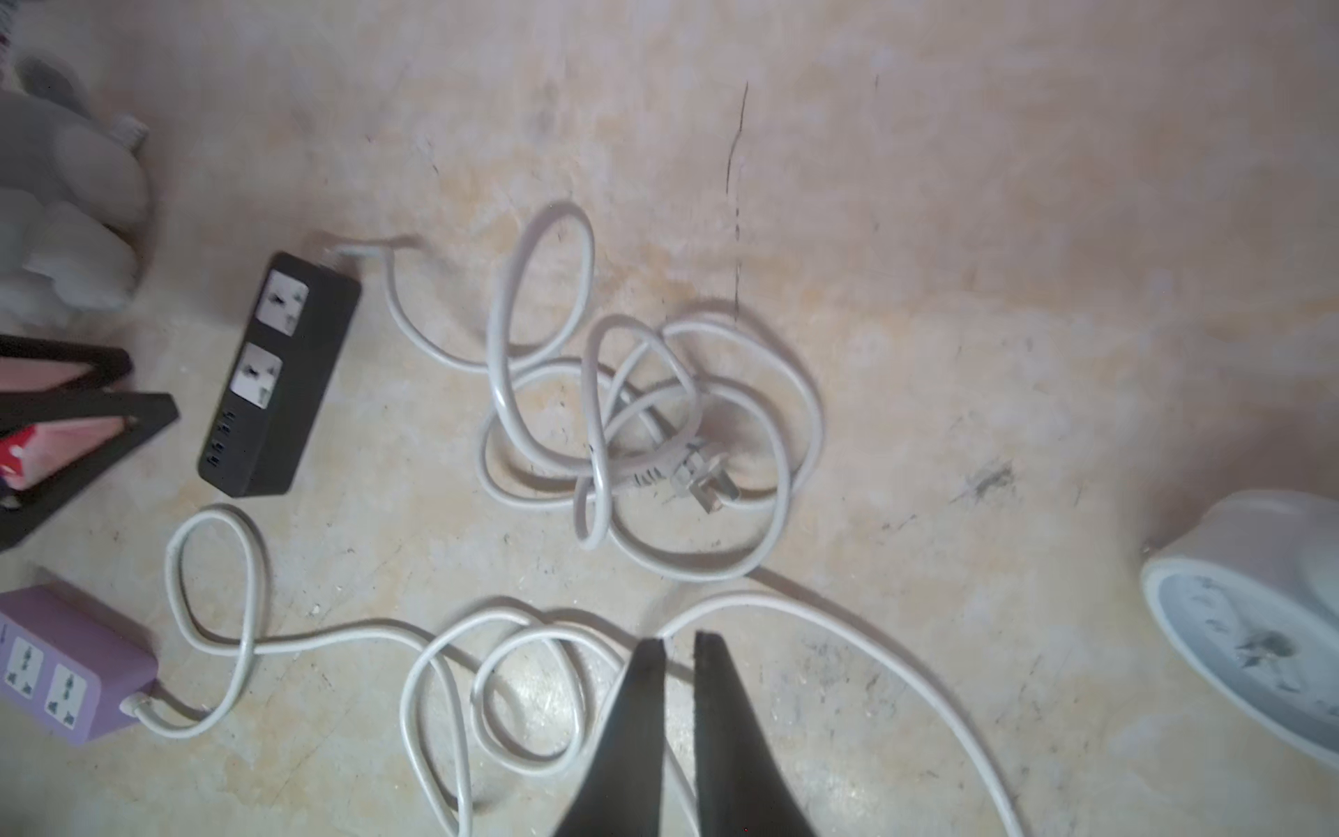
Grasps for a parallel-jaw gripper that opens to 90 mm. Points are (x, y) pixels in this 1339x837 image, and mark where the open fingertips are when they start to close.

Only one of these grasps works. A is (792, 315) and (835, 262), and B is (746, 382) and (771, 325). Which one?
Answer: B

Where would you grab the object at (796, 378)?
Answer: [[739, 374], [767, 328]]

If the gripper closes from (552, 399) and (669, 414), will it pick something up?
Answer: Yes

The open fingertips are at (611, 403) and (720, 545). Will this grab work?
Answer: No

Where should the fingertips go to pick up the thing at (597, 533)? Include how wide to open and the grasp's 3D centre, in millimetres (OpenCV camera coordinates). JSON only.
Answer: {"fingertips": [[576, 460], [745, 443]], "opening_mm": 84, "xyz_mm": [-8, 18, 225]}

